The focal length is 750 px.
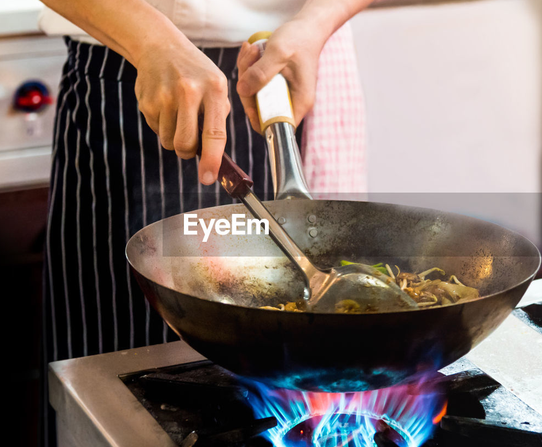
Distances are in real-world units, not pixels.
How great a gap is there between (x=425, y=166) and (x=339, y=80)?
97cm

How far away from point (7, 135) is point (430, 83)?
4.06 ft

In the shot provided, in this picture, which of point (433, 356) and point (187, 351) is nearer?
point (433, 356)

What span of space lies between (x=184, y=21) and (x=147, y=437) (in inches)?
28.9

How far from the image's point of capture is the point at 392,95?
7.39 ft

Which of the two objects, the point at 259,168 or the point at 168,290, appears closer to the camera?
the point at 168,290

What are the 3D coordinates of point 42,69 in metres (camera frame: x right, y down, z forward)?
(-0.55, -0.37, 1.79)

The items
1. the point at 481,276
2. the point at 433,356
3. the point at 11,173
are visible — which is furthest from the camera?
the point at 11,173

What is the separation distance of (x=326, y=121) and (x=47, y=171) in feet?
2.43

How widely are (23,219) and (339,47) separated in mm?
830

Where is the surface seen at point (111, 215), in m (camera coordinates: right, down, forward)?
(-0.27, -0.01, 1.26)

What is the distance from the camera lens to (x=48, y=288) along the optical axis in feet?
4.21

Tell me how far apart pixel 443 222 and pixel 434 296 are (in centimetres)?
13

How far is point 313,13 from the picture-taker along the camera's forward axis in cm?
108

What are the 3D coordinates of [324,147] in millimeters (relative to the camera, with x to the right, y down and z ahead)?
(100, -142, 1410)

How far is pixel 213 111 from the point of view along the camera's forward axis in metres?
0.83

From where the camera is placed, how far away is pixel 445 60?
228cm

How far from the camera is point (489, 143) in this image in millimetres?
2378

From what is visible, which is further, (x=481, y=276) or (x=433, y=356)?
(x=481, y=276)

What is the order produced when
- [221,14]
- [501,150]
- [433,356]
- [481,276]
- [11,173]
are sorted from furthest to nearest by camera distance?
[501,150]
[11,173]
[221,14]
[481,276]
[433,356]

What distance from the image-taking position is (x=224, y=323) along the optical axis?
2.07 ft

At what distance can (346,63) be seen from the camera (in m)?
1.44

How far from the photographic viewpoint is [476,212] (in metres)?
2.43
